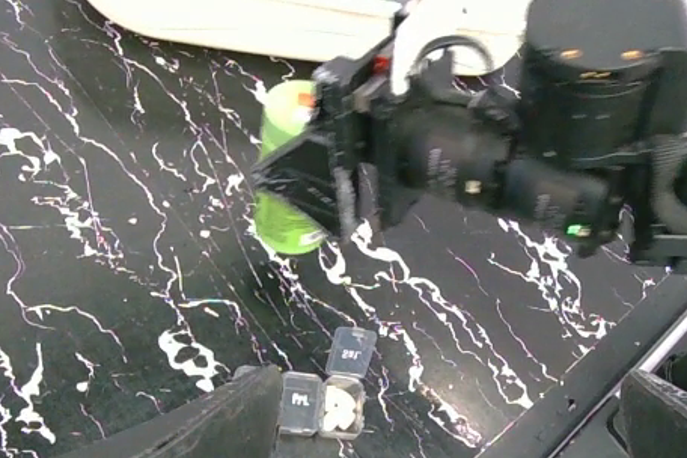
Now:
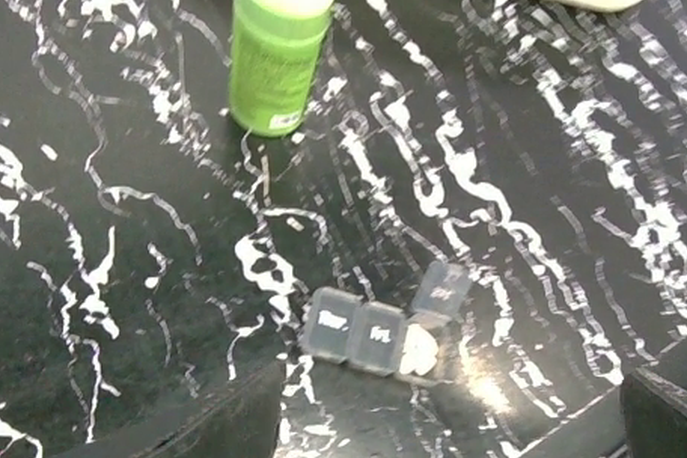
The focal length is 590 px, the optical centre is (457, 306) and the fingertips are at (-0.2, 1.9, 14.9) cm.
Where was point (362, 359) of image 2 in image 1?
[287, 424]
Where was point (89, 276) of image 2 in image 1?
[21, 390]
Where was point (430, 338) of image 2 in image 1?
[347, 395]
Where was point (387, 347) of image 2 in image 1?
[309, 409]
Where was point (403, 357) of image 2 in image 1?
[325, 416]
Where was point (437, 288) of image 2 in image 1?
[345, 350]
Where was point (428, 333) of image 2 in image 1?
[345, 392]
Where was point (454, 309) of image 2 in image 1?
[364, 366]
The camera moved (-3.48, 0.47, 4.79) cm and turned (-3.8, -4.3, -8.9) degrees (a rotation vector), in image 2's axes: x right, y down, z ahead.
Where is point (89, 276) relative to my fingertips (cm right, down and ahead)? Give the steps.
Match in image 1: (21, 390)
Lens distortion: small, but the shift is too small to rely on once the turn is undone
Depth ≈ 31.7 cm
Right of the camera ≈ -20.0 cm
Down from the camera ≈ -1.7 cm
Offset = (right, down, depth) − fingertips = (-20.0, -1.7, 31.7) − (-0.2, 1.9, 14.9) = (-19.8, -3.6, 16.8) cm
Is that point where the fingertips would close? no
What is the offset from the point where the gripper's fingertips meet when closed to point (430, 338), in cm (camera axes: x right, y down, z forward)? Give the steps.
Match in image 1: (347, 395)
Lens distortion: small
With the camera's turn undone = (347, 395) rotated by (3.8, 4.3, 8.9) degrees = (384, 340)
Disparity in x = 384 − 430 = -46 px
Pixels from centre = 384 − 457 = -73 px
Depth = (focal length × move right − pixels from centre × move ahead) / disparity = (590 × (-3.48) − (-73) × 4.79) / (-46) = (-2053.2 − (-349.67)) / (-46) = -1703.53 / (-46) = 37.0 cm
Right of the camera = (x − centre x) × depth / focal length = (430 − 457) × 37.0 / 590 = -1.7 cm
Down from the camera = (y − centre y) × depth / focal length = (338 − 306) × 37.0 / 590 = 2.0 cm
Offset = (right, down, depth) − fingertips = (-1.7, 2.0, 37.0) − (-0.2, 1.9, 14.9) = (-1.5, 0.1, 22.1) cm
Is that point where the fingertips would close? no
